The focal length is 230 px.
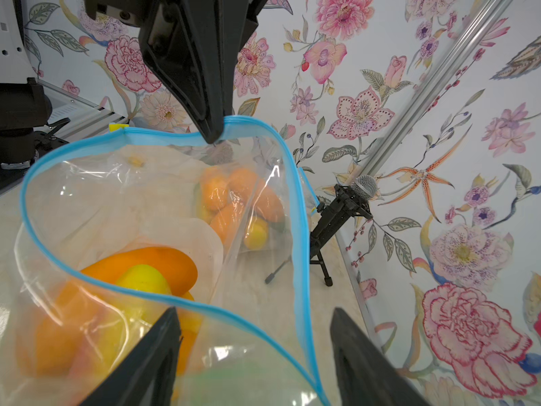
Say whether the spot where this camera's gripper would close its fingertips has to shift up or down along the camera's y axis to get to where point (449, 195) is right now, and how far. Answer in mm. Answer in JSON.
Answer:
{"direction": "up", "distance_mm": 63}

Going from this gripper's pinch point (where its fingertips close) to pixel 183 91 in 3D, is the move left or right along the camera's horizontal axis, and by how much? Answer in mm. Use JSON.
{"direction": "left", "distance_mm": 45}

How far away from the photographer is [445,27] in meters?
0.56

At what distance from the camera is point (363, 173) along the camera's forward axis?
0.74m

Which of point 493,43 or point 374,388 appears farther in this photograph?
point 493,43

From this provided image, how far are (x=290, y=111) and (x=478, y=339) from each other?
0.59 meters

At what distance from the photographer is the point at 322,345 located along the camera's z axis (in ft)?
1.38

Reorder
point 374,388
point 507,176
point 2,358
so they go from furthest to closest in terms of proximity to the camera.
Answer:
1. point 507,176
2. point 2,358
3. point 374,388

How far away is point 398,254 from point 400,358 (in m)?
0.20

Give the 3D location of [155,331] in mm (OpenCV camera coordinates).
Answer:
(-40, 42, 79)

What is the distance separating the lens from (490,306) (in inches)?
14.51

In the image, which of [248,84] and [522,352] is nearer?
[522,352]

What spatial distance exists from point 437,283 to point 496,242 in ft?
0.37

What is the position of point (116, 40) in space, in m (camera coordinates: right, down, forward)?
(-0.400, -0.392, 0.553)

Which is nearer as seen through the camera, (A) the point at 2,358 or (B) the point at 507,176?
(A) the point at 2,358

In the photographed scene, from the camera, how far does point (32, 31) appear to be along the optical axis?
0.54 m

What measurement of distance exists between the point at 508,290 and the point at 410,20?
55.8cm

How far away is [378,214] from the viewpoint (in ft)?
2.14

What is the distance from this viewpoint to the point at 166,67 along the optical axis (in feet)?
0.42

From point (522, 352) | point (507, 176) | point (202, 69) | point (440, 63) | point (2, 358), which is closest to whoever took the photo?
point (202, 69)

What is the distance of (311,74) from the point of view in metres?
0.61

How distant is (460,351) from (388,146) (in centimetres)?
48.5

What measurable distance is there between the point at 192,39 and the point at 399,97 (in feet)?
2.28

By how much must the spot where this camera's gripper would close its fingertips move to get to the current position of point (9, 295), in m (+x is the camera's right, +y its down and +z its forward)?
(-0.316, 0.059, 0.167)

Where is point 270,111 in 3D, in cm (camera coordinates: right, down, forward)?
(-0.2, -25.0, 65.7)

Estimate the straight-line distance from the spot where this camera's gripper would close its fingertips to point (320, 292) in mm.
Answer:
457

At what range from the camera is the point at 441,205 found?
49.3cm
